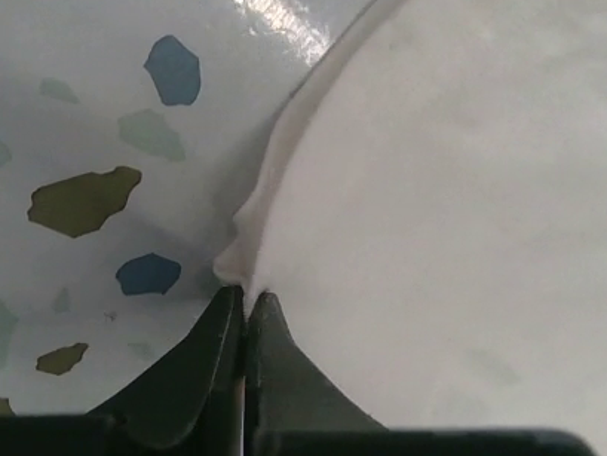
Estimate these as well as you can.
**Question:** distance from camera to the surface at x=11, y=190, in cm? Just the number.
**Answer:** 12.6

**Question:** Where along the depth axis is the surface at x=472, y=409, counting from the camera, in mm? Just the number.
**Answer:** 203

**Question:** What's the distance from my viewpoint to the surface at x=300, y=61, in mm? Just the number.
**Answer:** 137

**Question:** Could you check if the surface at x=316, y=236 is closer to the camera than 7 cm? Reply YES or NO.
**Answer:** NO

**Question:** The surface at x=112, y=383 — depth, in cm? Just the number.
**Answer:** 15.4

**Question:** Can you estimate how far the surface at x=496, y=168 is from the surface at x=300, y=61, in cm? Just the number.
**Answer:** 6.5

